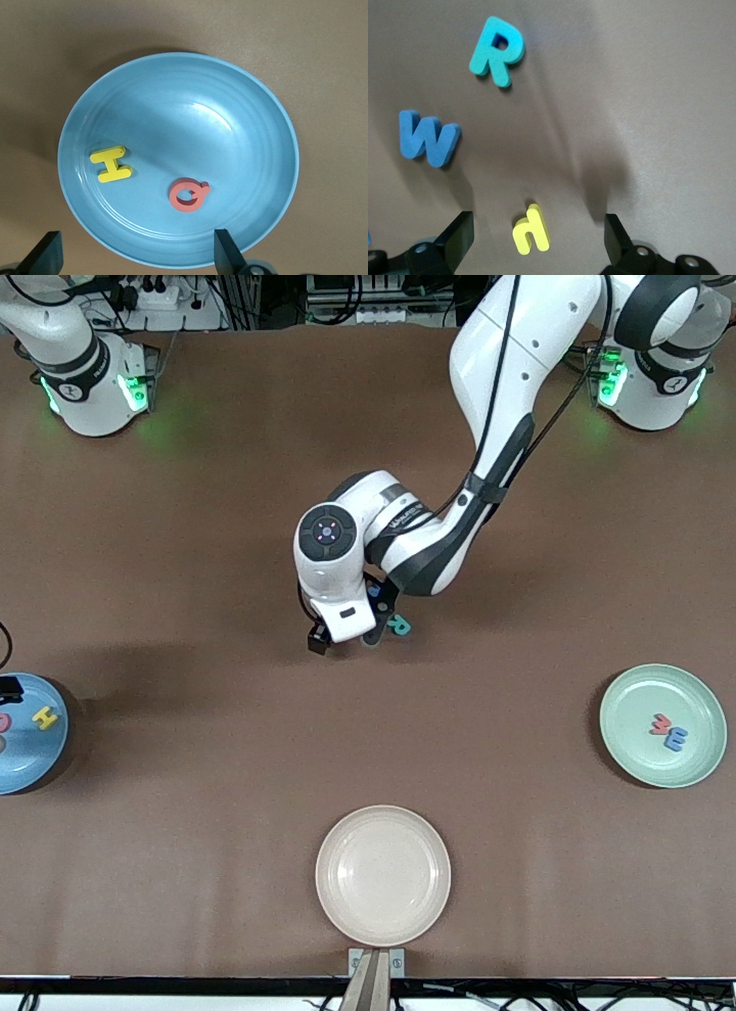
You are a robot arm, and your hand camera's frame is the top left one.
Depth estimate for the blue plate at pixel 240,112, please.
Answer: Roughly 8.3 inches from the viewpoint.
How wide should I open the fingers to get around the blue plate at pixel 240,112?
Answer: 7.6 inches
